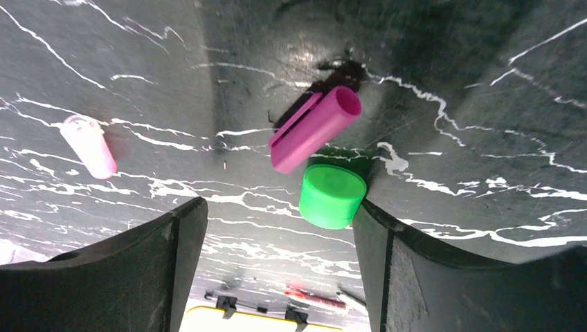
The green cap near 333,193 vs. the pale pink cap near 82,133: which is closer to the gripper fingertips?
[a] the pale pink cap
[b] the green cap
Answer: b
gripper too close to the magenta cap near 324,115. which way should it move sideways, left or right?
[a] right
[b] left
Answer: b
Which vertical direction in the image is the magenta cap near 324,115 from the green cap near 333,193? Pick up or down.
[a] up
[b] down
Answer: a
